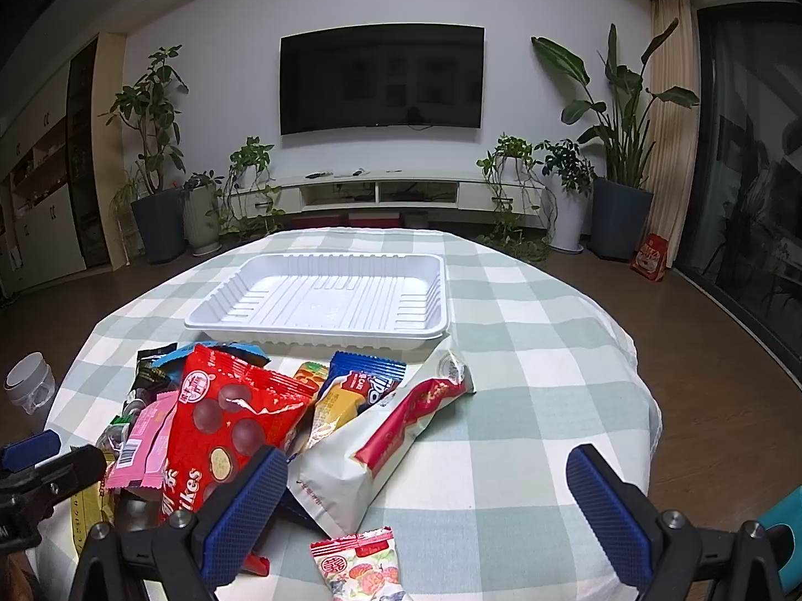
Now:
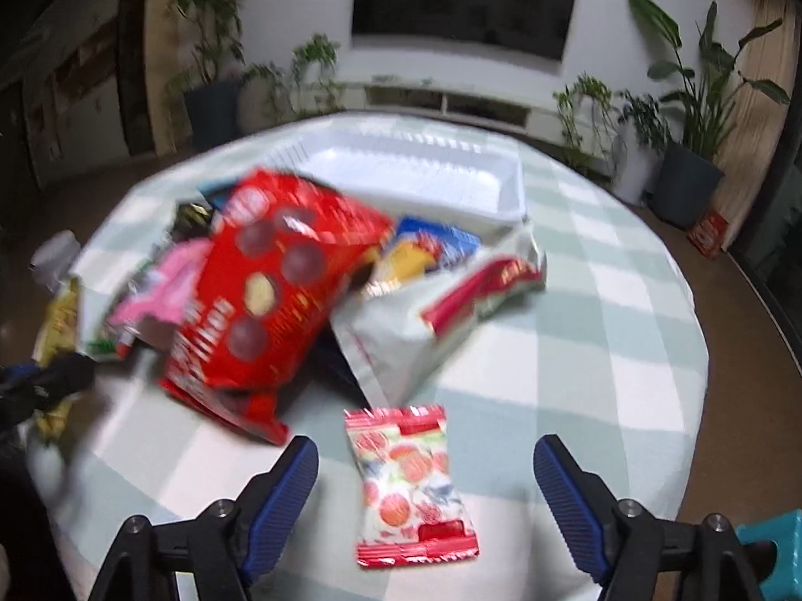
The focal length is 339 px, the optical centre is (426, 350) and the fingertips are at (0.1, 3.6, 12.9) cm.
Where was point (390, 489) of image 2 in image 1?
out of view
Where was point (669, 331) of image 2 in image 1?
[603, 398]
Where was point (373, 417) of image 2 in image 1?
[333, 544]
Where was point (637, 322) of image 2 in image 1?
[569, 400]
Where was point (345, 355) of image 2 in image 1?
[298, 501]
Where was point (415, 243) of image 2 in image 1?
[346, 384]
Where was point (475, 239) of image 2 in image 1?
[402, 362]
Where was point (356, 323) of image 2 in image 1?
[301, 473]
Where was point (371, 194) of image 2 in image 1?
[303, 334]
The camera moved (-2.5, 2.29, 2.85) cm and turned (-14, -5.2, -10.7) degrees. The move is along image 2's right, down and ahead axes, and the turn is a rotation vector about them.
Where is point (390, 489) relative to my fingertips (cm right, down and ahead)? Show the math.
In image 1: out of view, so can't triangulate
Estimated depth ≈ 11.6 cm
Right of the camera ≈ -1.3 cm
Down from the camera ≈ 5.1 cm
From the fingertips = (right, down, depth) - fingertips = (-1.3, 5.1, 11.6) - (0.1, 3.6, 12.9) = (-1.4, 1.5, -1.3) cm
Would the fingertips close on that exact spot? maybe
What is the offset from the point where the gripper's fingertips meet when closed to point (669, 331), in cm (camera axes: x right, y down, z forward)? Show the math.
In image 1: (603, 398)
Lens distortion: too large to triangulate
Estimated depth ≈ 21.7 cm
Right of the camera ≈ 19.2 cm
Down from the camera ≈ -1.5 cm
From the fingertips = (right, down, depth) - fingertips = (19.2, -1.5, 21.7) - (0.1, 3.6, 12.9) = (19.1, -5.1, 8.8) cm
Would the fingertips close on that exact spot? no
